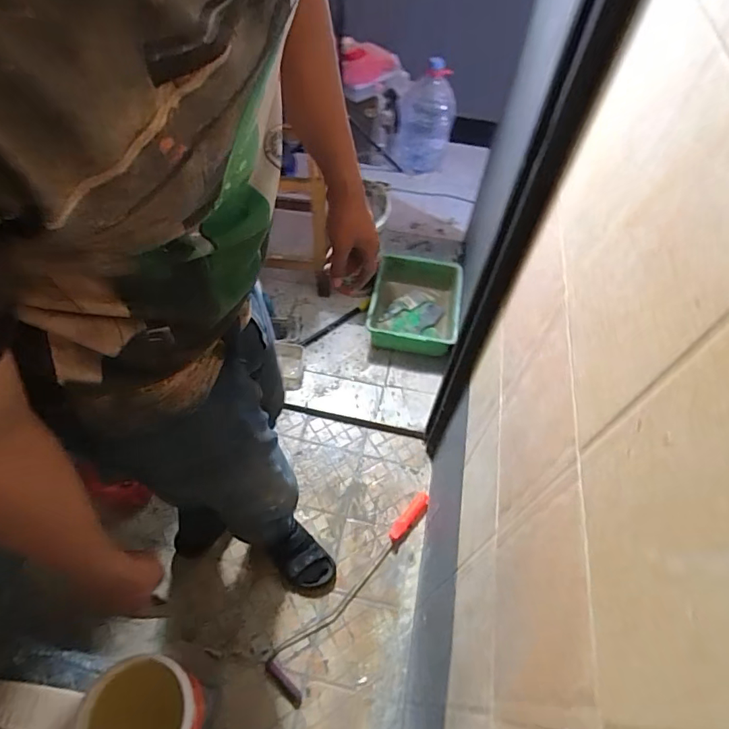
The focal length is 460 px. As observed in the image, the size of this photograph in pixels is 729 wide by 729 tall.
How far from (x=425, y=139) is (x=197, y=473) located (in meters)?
2.075

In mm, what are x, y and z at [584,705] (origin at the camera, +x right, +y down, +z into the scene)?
(155, 240, 325)

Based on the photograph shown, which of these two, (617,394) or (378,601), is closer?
(617,394)

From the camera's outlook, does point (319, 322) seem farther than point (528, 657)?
Yes

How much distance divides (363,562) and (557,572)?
99.0cm

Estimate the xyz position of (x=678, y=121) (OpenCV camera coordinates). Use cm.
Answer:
(24.2, -18.7, 36.1)

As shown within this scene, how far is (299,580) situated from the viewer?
124.0cm

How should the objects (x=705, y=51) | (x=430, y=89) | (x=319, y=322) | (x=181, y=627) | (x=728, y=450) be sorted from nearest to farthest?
1. (x=728, y=450)
2. (x=705, y=51)
3. (x=181, y=627)
4. (x=319, y=322)
5. (x=430, y=89)

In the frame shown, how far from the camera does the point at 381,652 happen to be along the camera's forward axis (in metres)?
1.172

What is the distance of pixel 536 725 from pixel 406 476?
3.480ft

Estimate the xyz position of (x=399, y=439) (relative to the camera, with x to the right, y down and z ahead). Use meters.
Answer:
(0.115, 0.246, 1.519)

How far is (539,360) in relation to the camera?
0.586 metres

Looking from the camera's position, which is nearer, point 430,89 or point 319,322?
point 319,322

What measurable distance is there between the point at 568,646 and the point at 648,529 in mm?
134

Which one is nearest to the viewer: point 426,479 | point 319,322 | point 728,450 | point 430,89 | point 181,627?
point 728,450

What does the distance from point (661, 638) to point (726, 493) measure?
94mm

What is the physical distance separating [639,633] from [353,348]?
145.7 centimetres

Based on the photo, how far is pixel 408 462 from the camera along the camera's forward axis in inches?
57.87

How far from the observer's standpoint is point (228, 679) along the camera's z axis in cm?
113.0

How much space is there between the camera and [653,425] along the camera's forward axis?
0.312 metres

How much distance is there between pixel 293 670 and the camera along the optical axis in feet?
3.772

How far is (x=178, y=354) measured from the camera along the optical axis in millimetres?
421

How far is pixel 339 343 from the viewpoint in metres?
1.713
